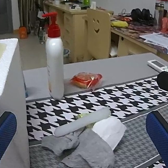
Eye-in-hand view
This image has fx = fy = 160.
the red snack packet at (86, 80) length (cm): 7.6
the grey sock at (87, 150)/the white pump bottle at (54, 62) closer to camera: grey sock
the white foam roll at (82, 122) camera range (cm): 26.4
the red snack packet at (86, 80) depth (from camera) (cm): 41.1
